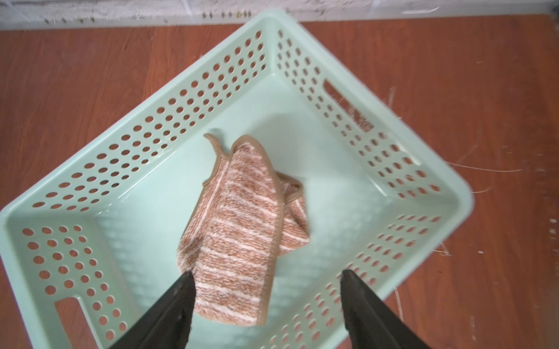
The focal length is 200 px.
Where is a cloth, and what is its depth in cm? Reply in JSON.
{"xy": [247, 223], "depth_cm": 19.9}
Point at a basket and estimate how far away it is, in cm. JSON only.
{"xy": [92, 229], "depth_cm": 24.8}
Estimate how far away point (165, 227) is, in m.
0.249
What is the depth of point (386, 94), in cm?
26.8
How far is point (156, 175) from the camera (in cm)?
26.5
